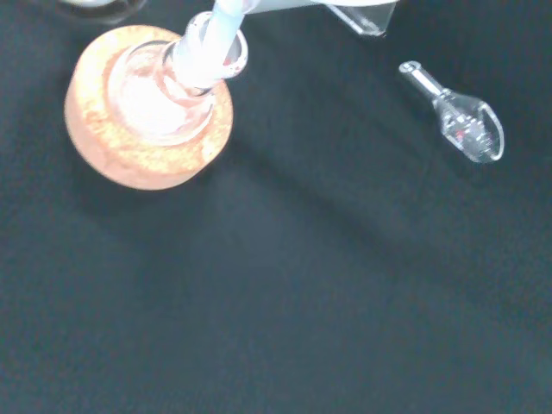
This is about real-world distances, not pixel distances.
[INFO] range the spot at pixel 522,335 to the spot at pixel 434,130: 6.7 in
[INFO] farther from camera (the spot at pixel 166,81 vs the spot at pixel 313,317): the spot at pixel 313,317
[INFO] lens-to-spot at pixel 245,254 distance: 11.7 in
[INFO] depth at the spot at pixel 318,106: 13.9 in
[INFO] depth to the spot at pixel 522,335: 15.9 in
